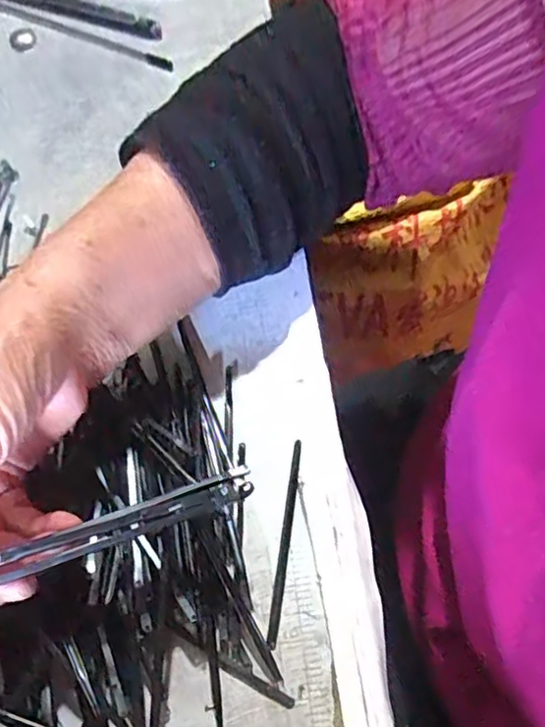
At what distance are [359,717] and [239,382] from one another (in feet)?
0.560

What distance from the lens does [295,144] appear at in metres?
0.326

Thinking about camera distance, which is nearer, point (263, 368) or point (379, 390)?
point (263, 368)

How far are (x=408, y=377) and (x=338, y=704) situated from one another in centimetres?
29.5

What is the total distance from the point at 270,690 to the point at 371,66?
0.888 ft

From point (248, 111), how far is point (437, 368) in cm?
23.8

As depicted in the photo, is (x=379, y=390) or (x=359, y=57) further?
(x=379, y=390)

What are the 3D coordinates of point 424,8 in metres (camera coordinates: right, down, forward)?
(0.060, -0.124, 0.302)

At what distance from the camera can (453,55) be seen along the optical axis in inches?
11.58

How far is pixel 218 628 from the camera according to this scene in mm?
252

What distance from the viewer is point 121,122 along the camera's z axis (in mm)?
434

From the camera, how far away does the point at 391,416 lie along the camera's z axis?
1.549 feet

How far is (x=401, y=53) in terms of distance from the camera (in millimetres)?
313

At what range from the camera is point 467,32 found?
0.286 meters

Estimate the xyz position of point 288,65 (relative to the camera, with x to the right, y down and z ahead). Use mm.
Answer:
(8, -117, 335)

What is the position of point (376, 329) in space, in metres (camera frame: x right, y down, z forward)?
(0.107, -0.017, 0.684)

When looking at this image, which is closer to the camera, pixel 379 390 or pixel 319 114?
pixel 319 114

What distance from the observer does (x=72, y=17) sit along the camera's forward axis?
1.570 ft

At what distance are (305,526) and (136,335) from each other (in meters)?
0.110

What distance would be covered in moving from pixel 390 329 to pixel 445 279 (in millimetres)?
69

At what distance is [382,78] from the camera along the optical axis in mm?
322
